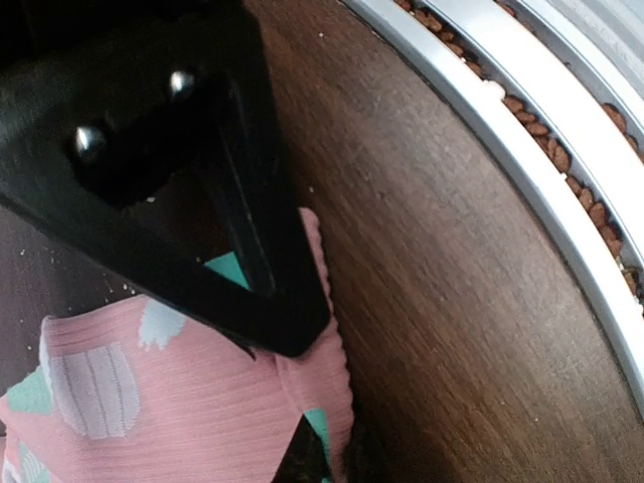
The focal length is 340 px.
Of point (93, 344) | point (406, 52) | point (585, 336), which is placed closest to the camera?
point (585, 336)

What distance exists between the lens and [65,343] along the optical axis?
12.6 centimetres

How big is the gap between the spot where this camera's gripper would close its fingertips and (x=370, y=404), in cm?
1.3

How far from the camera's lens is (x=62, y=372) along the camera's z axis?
12.3 cm

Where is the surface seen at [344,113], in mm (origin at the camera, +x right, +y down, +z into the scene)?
(5, -46, 106)

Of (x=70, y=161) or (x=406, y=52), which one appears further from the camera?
(x=406, y=52)

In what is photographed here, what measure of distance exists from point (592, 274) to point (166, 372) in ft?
0.492

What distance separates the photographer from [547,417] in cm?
8.0

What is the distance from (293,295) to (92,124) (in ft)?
0.176

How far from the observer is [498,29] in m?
0.091

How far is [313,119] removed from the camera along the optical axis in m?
0.109

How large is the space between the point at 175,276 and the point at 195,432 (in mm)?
82

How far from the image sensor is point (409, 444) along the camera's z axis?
9.2 centimetres

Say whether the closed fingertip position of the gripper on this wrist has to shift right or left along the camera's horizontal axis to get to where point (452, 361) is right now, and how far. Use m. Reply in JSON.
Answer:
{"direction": "right", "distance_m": 0.034}

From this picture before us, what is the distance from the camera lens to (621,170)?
0.252 feet

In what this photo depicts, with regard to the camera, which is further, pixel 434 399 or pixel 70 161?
pixel 434 399

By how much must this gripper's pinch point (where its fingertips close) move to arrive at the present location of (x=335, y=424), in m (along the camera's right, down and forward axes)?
(0.000, -0.003, -0.004)

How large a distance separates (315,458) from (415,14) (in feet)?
0.477

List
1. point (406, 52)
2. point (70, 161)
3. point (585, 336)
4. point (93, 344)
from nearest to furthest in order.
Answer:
point (70, 161) < point (585, 336) < point (406, 52) < point (93, 344)

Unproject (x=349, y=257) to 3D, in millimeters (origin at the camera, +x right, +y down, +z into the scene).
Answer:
(6, 2, 102)

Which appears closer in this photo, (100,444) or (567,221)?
(567,221)

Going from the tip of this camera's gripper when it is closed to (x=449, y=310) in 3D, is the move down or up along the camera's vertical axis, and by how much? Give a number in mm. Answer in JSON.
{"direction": "up", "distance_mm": 36}

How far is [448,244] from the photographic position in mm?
94

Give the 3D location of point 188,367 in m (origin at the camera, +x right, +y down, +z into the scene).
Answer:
(-0.052, 0.043, 0.112)

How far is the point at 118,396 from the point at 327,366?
9.9cm

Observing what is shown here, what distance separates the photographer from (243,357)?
10.7cm

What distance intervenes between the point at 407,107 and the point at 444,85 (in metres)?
0.015
